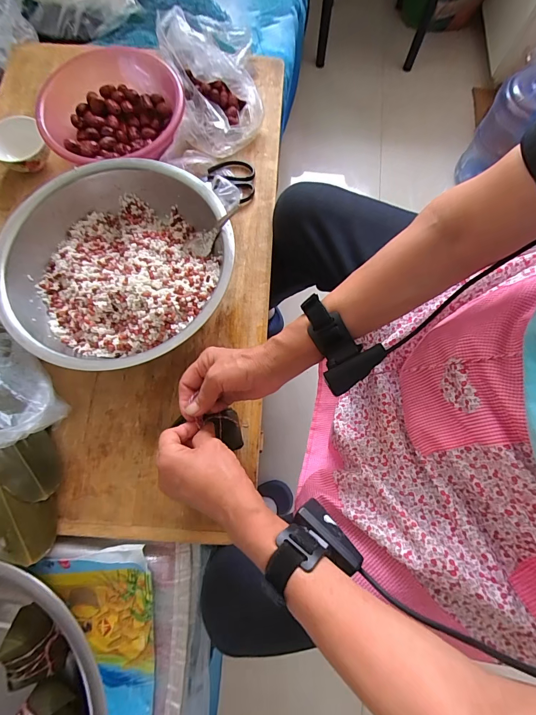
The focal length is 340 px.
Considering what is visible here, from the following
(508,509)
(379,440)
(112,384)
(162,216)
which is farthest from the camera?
(162,216)

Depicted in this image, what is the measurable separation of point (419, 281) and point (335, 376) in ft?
0.406

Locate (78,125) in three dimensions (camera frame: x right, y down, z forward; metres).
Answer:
(-0.327, -0.399, 0.589)

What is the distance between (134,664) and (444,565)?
0.395m

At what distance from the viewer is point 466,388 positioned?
0.306 m

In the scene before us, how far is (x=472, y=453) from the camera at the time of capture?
0.324m

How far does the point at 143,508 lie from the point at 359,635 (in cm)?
31.4

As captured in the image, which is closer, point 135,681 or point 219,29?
point 135,681

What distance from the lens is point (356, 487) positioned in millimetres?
373

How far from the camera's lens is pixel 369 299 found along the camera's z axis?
0.330 metres

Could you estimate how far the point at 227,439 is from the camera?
431 mm

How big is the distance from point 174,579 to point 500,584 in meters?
0.359

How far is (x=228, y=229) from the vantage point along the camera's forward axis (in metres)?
0.472

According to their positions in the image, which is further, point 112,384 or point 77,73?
point 77,73

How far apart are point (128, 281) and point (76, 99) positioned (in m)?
0.413

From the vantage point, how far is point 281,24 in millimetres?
754

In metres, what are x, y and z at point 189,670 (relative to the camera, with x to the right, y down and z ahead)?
(-0.095, 0.378, 0.414)

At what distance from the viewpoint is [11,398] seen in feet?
1.230

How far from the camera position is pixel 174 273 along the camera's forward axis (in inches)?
19.14

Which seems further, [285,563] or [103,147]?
[103,147]

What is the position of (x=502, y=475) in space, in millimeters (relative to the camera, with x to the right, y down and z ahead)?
(207, 104, 302)

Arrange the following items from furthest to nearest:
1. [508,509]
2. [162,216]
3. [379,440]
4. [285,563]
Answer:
[162,216]
[379,440]
[508,509]
[285,563]

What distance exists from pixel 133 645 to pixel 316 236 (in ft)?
1.899
